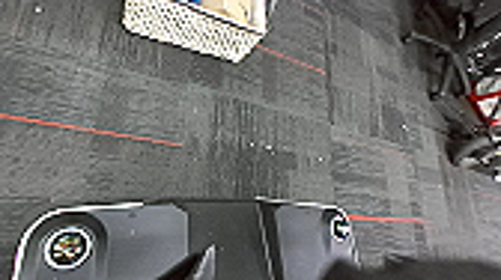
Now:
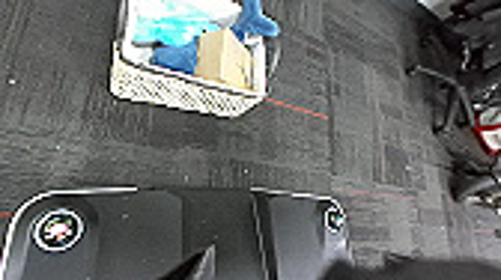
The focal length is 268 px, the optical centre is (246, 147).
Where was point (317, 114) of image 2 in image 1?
[316, 69]
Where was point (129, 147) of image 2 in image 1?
[142, 78]
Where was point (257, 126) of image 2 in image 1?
[258, 73]
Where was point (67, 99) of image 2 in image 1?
[85, 30]
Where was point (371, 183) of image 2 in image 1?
[368, 136]
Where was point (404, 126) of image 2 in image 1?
[400, 89]
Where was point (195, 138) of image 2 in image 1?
[201, 76]
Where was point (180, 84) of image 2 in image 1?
[186, 14]
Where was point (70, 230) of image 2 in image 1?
moved
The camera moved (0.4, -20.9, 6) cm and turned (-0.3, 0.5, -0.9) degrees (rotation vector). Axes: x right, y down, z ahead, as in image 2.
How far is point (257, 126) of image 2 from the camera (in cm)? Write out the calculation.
Same point in image 1: (258, 73)
Lens distortion: small
With the camera's turn undone = (258, 73) rotated by (0.3, -0.5, 0.9) degrees = (257, 72)
Parallax in y = 72 − 126 = -54 px
Pixels from centre = 72 − 147 = -75 px
Depth = (focal length × move down − pixels from centre × move ahead) ÷ parallax = (268 × (-20.9) − (-75) × 6) ÷ (-54) = (-5601.2 − (-450)) ÷ (-54) = -5151.2 ÷ (-54) = 95.4 cm
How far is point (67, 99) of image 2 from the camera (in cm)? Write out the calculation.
Same point in image 1: (85, 30)
Lens distortion: small
With the camera's turn undone = (85, 30) rotated by (0.3, -0.5, 0.9) degrees = (83, 25)
Parallax in y = 25 − 99 = -74 px
Pixels from centre = 25 − 147 = -122 px
Depth = (focal length × move down − pixels from centre × move ahead) ÷ parallax = (268 × (-20.9) − (-122) × 6) ÷ (-74) = (-5601.2 − (-732)) ÷ (-74) = -4869.2 ÷ (-74) = 65.8 cm
